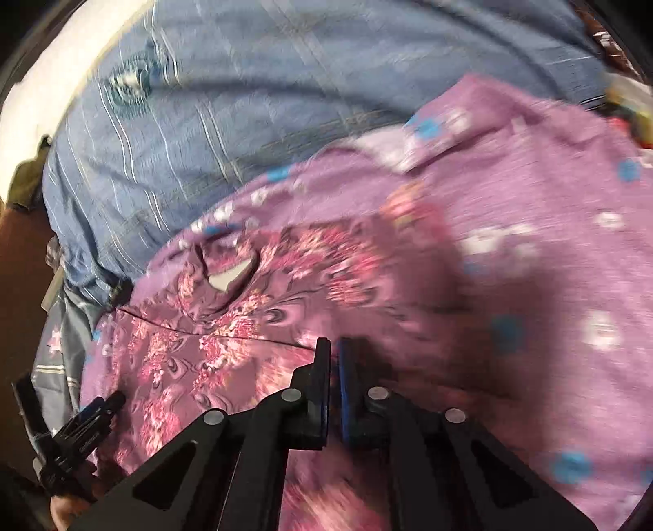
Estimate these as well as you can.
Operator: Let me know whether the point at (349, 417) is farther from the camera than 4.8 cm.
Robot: Yes.
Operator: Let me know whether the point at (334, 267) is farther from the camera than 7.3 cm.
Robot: Yes.
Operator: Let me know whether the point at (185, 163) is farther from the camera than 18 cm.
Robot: Yes.
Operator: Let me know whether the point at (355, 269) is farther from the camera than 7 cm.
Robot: Yes.
